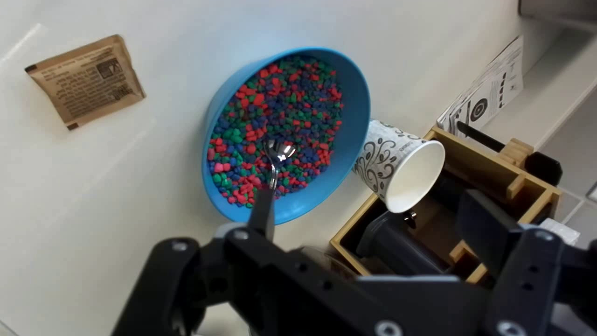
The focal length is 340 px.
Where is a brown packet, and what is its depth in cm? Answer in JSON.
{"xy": [90, 81], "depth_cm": 24.1}
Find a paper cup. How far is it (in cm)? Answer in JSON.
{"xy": [379, 156], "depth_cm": 35.9}
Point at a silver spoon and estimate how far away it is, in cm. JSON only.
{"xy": [280, 150], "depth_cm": 33.4}
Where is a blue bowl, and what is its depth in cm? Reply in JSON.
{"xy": [347, 89], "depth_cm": 33.1}
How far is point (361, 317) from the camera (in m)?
0.072
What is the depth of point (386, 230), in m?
0.538
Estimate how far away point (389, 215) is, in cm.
54.1
